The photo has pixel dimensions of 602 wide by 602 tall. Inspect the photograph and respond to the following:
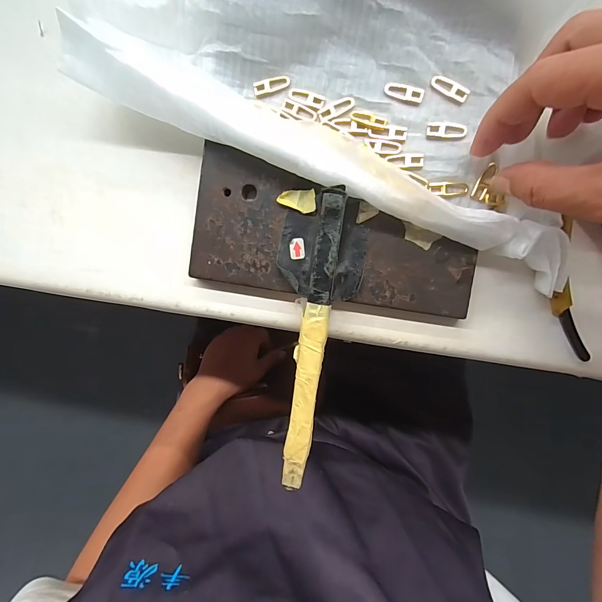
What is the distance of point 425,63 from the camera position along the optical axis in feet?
0.641

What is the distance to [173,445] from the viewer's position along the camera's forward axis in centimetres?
36.8

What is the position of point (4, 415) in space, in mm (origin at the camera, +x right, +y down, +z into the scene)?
(-1280, 495, 1441)

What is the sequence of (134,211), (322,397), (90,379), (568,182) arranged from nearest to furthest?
(568,182)
(134,211)
(322,397)
(90,379)

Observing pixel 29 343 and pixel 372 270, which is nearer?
pixel 372 270

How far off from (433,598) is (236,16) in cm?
36.7

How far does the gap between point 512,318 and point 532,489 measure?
1.712 ft

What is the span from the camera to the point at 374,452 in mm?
433

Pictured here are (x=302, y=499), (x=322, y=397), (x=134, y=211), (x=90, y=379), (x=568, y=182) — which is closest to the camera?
(x=568, y=182)

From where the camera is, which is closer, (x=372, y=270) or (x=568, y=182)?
(x=568, y=182)

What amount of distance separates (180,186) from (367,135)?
13.0 cm

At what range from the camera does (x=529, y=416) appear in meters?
0.576

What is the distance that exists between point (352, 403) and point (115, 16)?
0.474 m

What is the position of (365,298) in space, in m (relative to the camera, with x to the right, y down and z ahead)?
(0.040, -0.002, 0.210)

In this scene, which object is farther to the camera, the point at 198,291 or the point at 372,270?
the point at 198,291

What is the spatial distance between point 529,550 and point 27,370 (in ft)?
5.871

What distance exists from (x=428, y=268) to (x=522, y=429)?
54.0 centimetres

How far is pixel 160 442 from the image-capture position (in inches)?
14.80

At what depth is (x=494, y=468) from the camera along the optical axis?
23.40 inches

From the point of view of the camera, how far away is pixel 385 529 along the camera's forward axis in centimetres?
25.0

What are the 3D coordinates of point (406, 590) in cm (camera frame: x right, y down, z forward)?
(6.6, 18.2, 21.0)

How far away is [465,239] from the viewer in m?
0.195

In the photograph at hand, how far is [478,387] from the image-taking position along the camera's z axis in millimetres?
634
